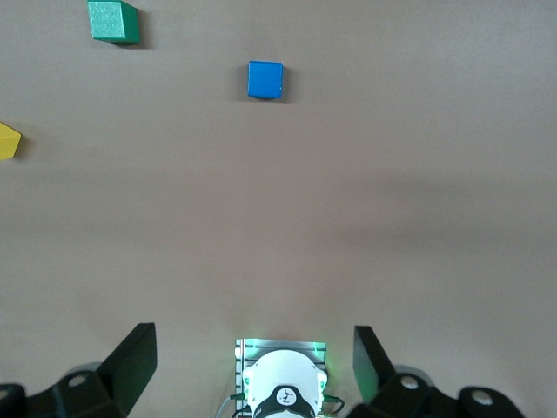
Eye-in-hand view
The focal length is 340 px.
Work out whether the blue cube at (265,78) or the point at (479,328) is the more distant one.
The point at (479,328)
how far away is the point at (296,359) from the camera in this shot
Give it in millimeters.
703 mm
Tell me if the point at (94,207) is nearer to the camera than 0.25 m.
No
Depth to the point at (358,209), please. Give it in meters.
0.622 m
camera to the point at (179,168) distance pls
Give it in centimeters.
59.8 cm
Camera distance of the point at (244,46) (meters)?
0.530 m
